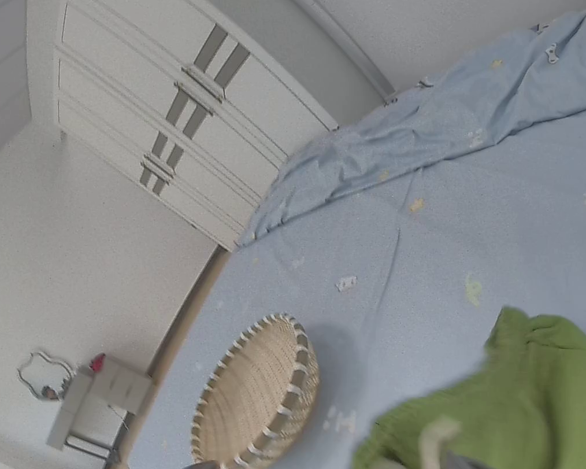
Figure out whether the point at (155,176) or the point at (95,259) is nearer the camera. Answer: The point at (155,176) is closer to the camera.
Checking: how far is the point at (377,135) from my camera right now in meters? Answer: Maybe 0.7m.
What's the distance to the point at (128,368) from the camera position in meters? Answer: The depth is 2.6m.
